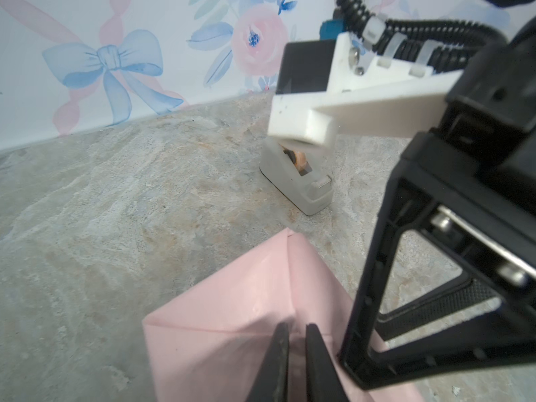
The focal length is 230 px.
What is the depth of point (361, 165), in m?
0.395
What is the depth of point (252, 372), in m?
0.084
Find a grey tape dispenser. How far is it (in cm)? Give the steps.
Location: (296, 178)
Endpoints: (264, 142), (328, 204)
Size in pixels = sqrt((328 - 264)**2 + (204 - 142)**2) = 89 px
True size ~ 12.0 cm
Depth = focal length * true size / size in pixels = 230 * 12.0 / 89 = 31.0 cm
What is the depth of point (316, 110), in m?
0.104
